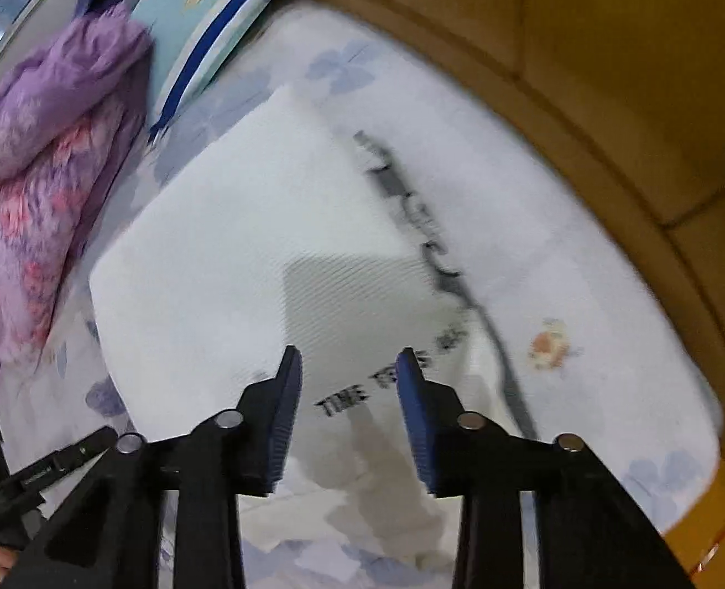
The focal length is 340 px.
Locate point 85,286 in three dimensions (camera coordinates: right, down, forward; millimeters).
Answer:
(-489, -3, 455)

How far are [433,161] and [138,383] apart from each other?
327 mm

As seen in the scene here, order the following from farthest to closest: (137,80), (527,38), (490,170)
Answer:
(137,80) > (490,170) > (527,38)

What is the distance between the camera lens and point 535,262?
0.258 m

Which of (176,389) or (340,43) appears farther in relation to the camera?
(340,43)

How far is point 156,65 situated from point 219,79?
149 mm

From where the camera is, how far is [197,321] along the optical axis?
20.8cm

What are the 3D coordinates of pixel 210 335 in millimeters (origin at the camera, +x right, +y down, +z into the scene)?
(-98, 28, 205)

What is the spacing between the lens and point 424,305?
177 millimetres

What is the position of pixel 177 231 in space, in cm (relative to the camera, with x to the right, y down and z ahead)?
(-12.9, -4.2, 20.9)

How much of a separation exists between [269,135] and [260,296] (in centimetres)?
10.1

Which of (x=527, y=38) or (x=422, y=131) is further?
(x=422, y=131)

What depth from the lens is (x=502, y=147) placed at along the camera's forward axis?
280mm

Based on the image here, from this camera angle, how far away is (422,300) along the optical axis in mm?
177

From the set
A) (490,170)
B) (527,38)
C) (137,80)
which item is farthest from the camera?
(137,80)

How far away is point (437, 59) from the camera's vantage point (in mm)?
293

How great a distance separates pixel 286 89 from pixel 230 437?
20.9 cm

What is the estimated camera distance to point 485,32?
20.6 centimetres

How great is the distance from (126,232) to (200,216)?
0.297ft

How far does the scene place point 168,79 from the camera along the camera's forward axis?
0.409 m

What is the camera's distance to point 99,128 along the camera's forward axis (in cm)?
40.0

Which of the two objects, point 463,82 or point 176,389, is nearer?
point 176,389

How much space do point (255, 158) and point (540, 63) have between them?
0.220 metres
